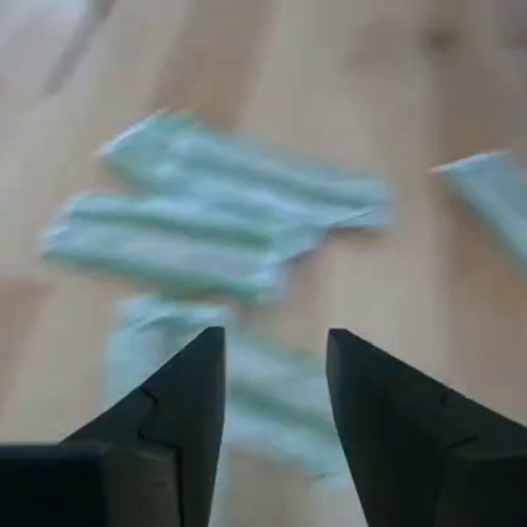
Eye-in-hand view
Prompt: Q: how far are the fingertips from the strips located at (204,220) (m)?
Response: 0.080 m

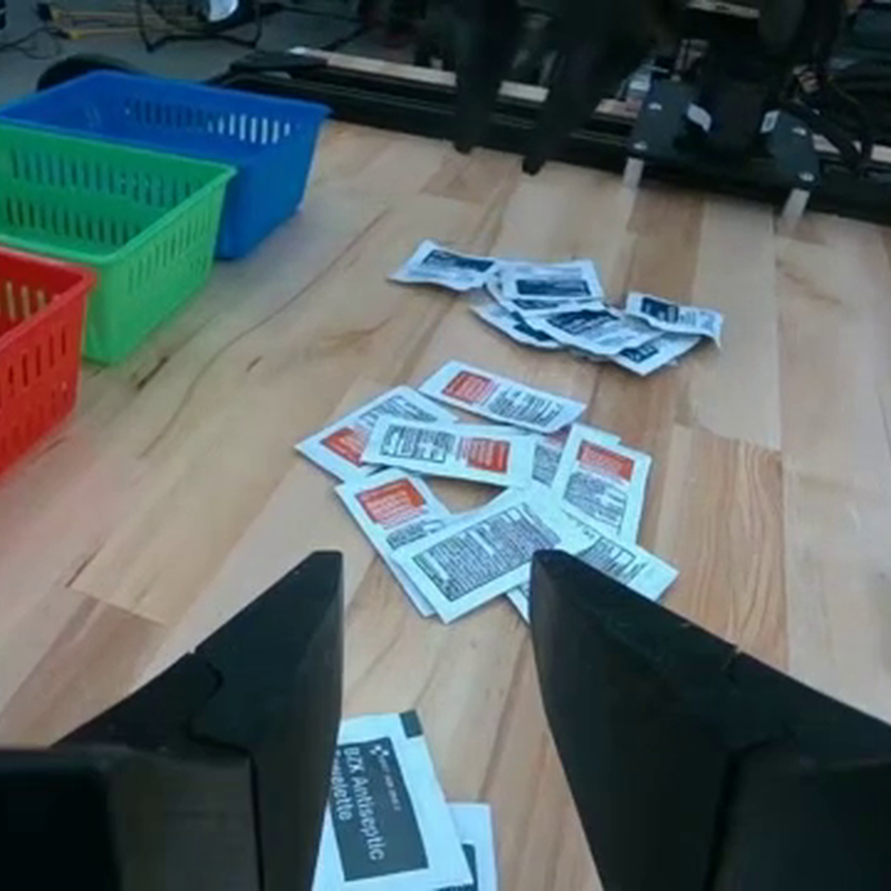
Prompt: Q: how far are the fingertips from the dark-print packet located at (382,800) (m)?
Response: 0.111 m

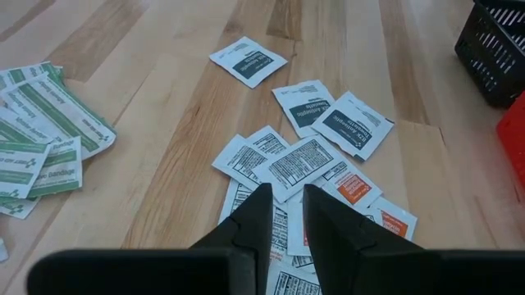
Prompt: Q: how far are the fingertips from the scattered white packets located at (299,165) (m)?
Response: 0.081 m

